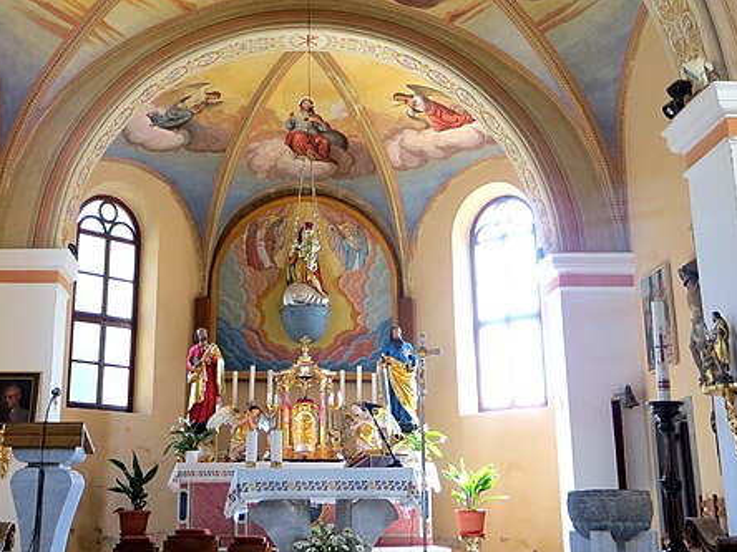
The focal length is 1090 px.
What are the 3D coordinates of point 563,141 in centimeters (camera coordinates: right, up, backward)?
(223, 155, -1261)

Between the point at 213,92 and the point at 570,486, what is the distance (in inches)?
264

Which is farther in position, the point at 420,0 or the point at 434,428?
the point at 434,428

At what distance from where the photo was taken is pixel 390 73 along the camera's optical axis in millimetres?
14185

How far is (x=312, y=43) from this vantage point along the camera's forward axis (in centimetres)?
1293

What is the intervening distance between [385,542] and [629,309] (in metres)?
4.22

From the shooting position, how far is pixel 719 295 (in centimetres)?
802

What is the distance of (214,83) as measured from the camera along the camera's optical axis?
14.2 metres

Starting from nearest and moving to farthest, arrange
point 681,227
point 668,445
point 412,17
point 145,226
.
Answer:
point 668,445
point 681,227
point 412,17
point 145,226

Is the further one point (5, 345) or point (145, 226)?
point (145, 226)

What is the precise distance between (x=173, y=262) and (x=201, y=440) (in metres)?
3.67

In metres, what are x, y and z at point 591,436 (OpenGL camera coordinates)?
(2.36, -1.70, -11.84)

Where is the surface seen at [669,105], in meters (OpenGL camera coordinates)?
(2.34, 1.33, -8.56)

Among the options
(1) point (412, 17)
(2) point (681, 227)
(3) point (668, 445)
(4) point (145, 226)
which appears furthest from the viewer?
(4) point (145, 226)

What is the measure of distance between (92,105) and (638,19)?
6.10m

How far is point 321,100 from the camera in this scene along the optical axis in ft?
49.0

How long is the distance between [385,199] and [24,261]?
18.9ft

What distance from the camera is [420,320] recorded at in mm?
15489

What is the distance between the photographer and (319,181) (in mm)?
15914

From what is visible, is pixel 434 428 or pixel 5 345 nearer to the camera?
pixel 5 345

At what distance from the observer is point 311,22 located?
12.6 m

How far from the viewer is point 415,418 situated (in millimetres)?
14072

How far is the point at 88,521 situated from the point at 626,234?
23.5 feet
